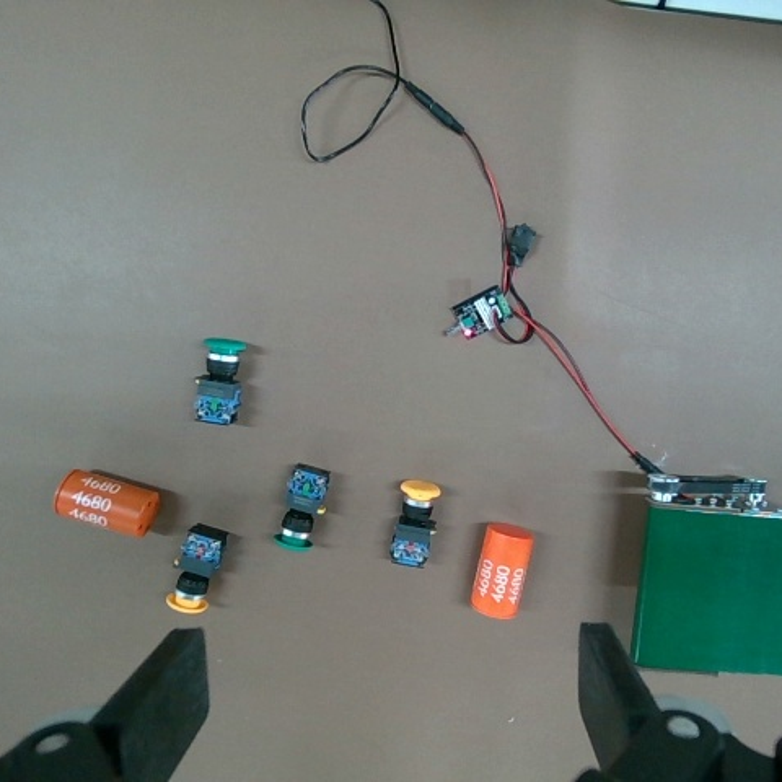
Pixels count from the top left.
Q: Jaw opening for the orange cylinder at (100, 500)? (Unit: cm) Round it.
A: 4 centimeters
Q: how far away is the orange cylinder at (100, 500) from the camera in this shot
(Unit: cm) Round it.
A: 58 centimeters
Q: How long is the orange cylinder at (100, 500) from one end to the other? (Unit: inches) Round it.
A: 3 inches
